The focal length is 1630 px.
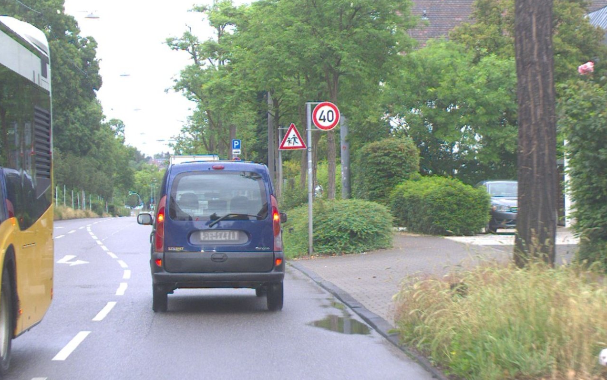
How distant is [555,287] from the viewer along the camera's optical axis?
40.1ft

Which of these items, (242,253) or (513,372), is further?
(242,253)

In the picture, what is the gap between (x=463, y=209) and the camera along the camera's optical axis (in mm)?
40723

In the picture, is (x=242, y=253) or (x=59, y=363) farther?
(x=242, y=253)

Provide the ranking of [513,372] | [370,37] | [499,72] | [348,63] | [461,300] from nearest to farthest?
[513,372] < [461,300] < [370,37] < [348,63] < [499,72]

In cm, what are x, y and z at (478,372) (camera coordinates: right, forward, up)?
(128, 1193, -132)

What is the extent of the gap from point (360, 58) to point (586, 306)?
23.5 meters

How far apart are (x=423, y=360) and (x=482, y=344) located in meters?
1.96

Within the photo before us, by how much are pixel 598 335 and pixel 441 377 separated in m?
1.83

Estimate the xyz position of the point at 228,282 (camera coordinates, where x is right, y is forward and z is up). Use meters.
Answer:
(-0.88, 19.00, -1.07)

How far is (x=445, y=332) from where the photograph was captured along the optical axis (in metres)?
14.1

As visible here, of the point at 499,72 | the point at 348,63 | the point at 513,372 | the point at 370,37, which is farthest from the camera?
the point at 499,72

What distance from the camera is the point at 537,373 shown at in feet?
37.8

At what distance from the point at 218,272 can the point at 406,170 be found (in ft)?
114

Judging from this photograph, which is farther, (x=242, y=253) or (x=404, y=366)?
(x=242, y=253)

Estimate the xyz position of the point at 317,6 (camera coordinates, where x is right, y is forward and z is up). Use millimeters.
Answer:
(311, 36691, 4094)

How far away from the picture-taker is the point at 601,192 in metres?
25.6

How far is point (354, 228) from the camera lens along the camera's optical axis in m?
34.3

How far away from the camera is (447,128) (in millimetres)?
58505

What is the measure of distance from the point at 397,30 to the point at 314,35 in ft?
6.21

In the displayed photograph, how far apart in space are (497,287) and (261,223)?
6.62 metres

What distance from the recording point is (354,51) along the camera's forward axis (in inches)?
1397

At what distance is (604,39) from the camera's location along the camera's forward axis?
60.8m
